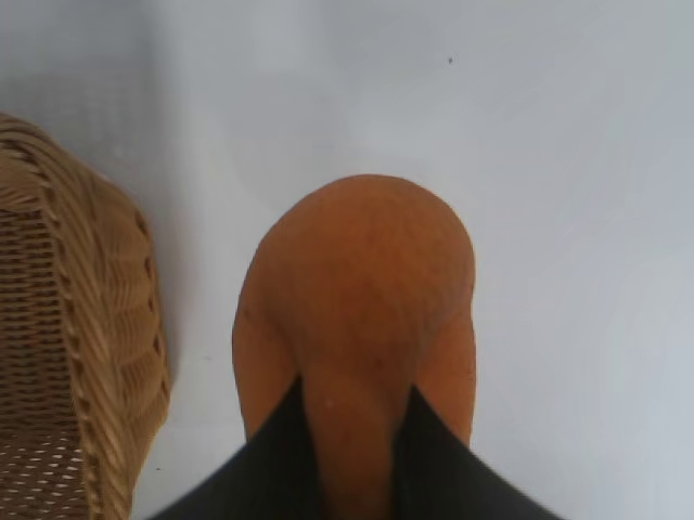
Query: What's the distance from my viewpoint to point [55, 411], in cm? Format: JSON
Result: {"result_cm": 31.4}
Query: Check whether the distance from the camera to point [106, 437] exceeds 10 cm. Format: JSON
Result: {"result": true}
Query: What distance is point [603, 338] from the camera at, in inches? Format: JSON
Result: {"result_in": 10.2}
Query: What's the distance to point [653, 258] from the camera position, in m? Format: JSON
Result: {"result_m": 0.253}
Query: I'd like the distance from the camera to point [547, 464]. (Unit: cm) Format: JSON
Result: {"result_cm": 26.8}
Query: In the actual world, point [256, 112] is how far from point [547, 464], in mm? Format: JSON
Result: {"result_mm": 224}
